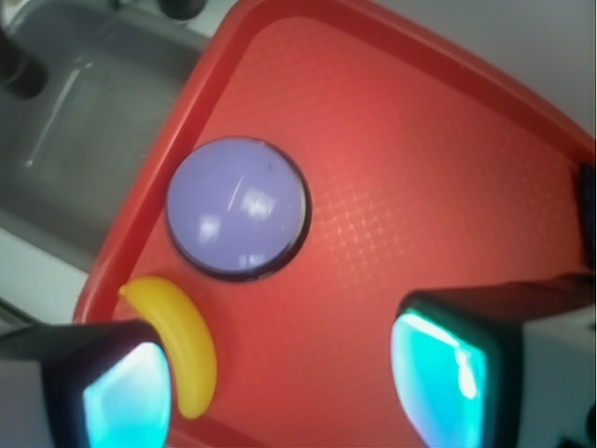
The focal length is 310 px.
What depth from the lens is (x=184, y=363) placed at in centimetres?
16.1

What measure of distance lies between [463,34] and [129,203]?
0.838 feet

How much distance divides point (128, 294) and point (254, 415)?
0.10m

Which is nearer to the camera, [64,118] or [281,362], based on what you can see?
[281,362]

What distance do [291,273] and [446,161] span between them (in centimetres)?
12.5

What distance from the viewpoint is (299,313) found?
188 mm

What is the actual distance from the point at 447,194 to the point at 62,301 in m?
0.26

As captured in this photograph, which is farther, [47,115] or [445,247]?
[47,115]

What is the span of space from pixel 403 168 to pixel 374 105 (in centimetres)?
4.5

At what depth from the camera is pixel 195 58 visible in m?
0.21

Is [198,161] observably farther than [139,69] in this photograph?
No

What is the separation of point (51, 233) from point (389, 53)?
25.6cm

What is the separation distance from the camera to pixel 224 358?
185mm

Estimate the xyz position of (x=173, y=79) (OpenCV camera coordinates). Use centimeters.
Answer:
(-8.7, -11.8, 23.9)

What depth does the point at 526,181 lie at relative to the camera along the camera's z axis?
0.20m

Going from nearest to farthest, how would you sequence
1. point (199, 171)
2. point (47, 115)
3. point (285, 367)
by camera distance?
1. point (199, 171)
2. point (285, 367)
3. point (47, 115)

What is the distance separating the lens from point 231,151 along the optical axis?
156 millimetres

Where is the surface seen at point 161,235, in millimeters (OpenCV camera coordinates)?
(-74, 4, 185)

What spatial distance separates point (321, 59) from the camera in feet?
0.65

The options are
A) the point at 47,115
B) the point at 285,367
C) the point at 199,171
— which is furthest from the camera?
the point at 47,115

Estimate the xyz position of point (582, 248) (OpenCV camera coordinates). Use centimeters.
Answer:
(21.3, 1.4, 19.8)

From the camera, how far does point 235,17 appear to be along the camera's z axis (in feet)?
0.59

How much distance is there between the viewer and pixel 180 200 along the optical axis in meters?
0.15
